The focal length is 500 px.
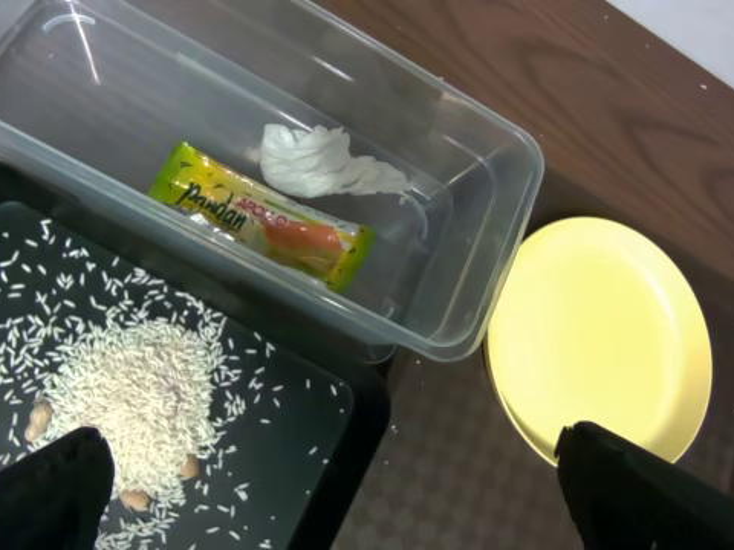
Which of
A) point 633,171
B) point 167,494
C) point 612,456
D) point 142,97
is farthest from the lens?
point 633,171

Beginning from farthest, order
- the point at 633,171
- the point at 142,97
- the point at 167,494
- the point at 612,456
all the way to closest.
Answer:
1. the point at 633,171
2. the point at 142,97
3. the point at 167,494
4. the point at 612,456

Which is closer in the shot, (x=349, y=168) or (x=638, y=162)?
(x=349, y=168)

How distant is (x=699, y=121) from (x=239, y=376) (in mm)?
455

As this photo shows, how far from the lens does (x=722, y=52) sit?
457 mm

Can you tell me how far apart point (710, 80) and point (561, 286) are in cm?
27.3

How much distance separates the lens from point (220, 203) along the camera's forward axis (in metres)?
0.300

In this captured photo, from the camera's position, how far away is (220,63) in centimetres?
32.7

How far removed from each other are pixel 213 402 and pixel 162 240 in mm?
100

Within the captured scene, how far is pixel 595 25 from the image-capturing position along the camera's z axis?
44.8cm

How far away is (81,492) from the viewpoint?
82 mm

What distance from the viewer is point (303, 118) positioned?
33.8 centimetres

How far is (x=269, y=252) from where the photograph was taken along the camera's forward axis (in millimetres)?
307

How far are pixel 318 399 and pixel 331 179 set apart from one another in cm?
13.8

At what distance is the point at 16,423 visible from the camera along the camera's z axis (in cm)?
25.6

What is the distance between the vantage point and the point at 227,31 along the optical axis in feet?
0.966

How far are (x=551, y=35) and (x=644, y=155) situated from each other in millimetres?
128

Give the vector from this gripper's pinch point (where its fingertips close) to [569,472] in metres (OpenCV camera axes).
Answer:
(0.046, 0.004, 0.002)

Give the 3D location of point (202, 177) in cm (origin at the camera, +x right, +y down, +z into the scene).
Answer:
(-10.0, -5.9, 29.5)

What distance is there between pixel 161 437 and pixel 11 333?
0.102 m

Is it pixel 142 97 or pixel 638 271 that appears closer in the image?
pixel 142 97

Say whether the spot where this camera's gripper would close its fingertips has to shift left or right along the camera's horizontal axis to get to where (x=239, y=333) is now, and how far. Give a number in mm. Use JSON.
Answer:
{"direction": "left", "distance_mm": 71}

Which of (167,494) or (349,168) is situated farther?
(349,168)

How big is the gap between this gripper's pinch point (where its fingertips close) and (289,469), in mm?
222

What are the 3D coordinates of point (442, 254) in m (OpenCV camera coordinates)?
(0.048, -0.013, 0.327)

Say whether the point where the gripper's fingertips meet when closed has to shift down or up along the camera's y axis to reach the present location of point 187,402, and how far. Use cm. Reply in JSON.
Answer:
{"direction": "down", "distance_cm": 4.1}

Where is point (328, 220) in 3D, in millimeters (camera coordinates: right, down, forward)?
(-25, -34, 311)
